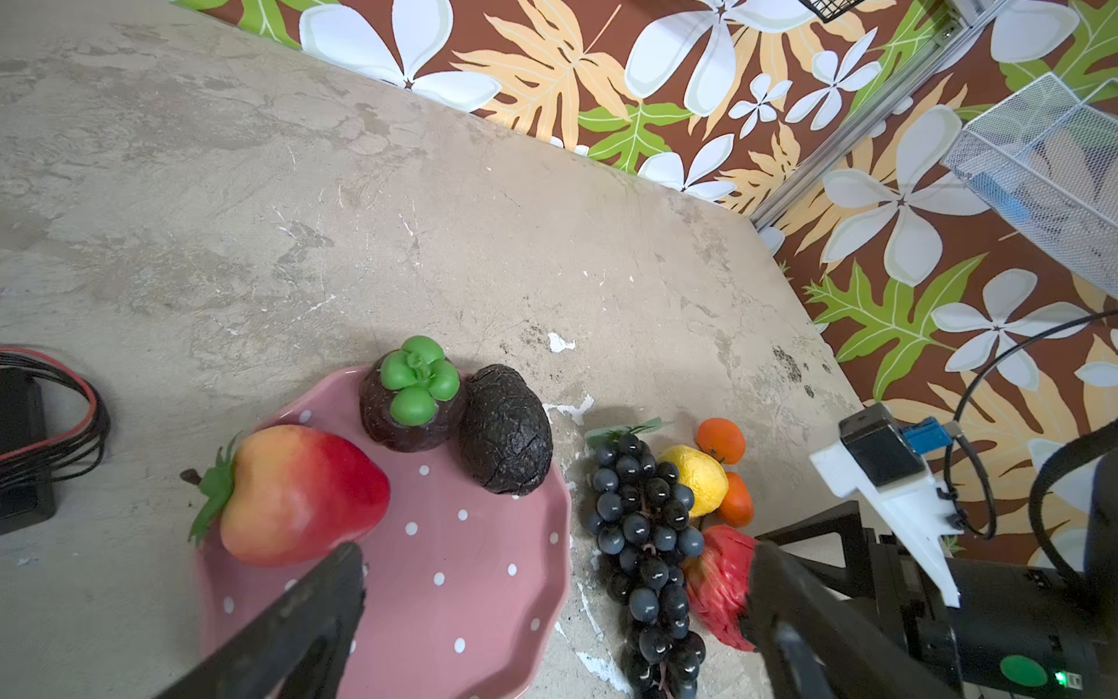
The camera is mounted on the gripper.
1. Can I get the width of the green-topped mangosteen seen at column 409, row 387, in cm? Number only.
6.0
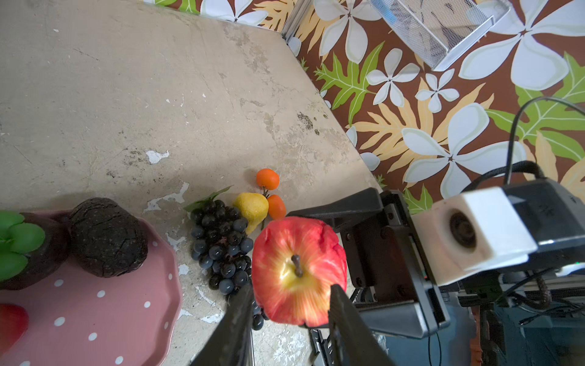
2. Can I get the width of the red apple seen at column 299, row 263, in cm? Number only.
5.9
